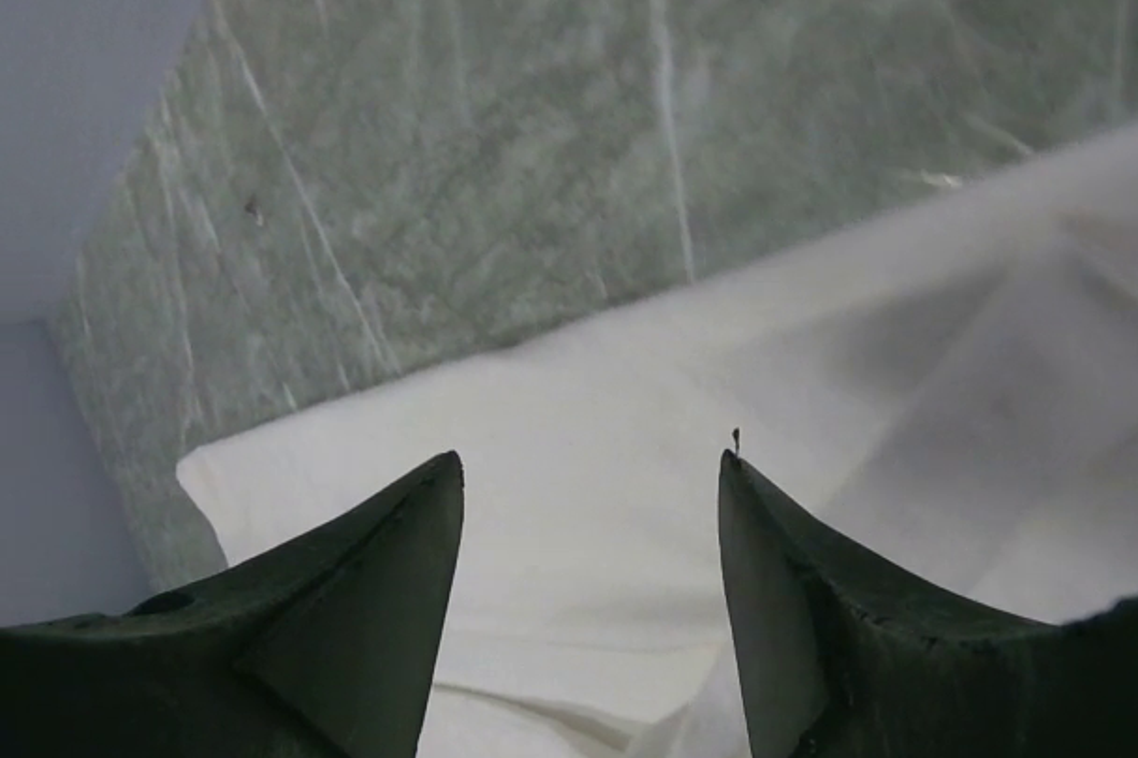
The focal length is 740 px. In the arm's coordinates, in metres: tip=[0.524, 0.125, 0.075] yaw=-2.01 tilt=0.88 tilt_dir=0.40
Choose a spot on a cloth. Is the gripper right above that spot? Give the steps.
Cloth: at (959, 375)
Spot straight below the gripper: (742, 401)
Error right in the image ≈ 0.050 m
Error up in the image ≈ 0.018 m
Image right, in the arm's axes = (cos(yaw), sin(yaw)) = (cos(-2.01), sin(-2.01)) = (-0.425, -0.905)
Image up, in the arm's axes = (-sin(yaw), cos(yaw)) = (0.905, -0.425)
Move = error right × image right + error up × image up = 0.050 × (-0.425, -0.905) + 0.018 × (0.905, -0.425) = (-0.005, -0.053) m
New position = tip + move = (0.524, 0.125) + (-0.005, -0.053) = (0.519, 0.072) m
Distance to move = √((-0.005)² + (-0.053)²) = 0.053 m
Lined up (within 0.02 m)? 0.053 ≥ 0.02, so no
